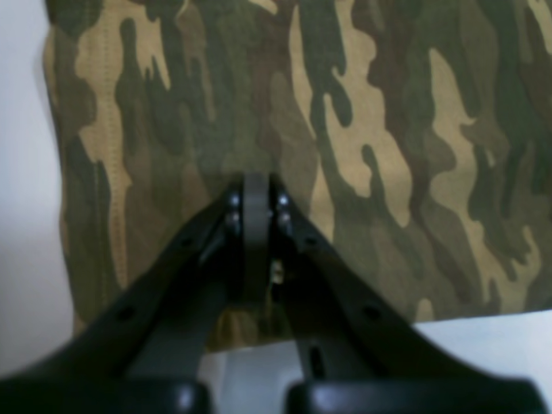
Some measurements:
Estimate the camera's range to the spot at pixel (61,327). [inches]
4.8
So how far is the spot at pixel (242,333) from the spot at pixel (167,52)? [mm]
123
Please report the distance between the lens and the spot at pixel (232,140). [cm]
13.4
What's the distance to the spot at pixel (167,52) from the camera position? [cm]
13.4
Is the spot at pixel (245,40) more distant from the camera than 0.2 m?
no
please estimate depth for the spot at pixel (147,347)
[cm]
5.7
